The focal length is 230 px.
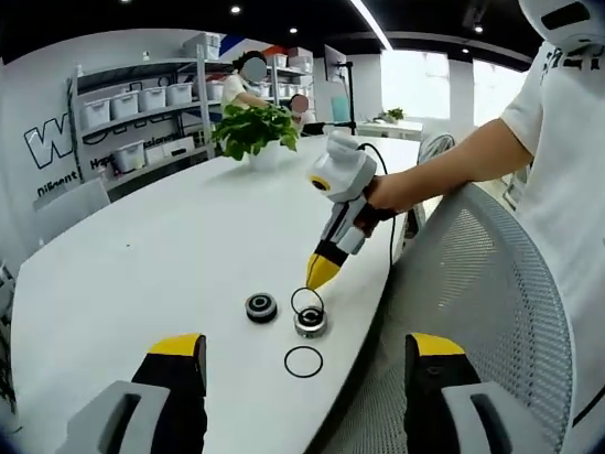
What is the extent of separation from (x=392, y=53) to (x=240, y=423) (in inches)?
253.56

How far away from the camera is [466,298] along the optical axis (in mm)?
179

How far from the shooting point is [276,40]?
3.613 m

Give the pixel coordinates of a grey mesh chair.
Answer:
(464, 294)

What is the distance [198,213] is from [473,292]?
66.4 cm

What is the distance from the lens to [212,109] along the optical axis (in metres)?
2.781

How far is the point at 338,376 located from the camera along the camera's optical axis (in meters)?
0.218

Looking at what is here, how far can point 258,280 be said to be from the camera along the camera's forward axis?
1.214 ft

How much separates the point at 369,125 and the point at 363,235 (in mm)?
3919

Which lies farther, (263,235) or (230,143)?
(230,143)

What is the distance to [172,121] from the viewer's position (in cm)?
248.6

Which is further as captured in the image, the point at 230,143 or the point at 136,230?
the point at 230,143

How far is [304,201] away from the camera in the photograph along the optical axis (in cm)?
64.9

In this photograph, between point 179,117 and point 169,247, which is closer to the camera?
point 169,247

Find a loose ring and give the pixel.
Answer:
(303, 373)

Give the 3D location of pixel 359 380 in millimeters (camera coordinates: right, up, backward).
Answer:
(65, -181, -225)

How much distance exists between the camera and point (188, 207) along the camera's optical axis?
0.678 m

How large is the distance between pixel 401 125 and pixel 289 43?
299.4 centimetres

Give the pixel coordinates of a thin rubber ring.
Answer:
(296, 299)

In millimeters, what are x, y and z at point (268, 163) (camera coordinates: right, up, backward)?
(-146, 268, -957)
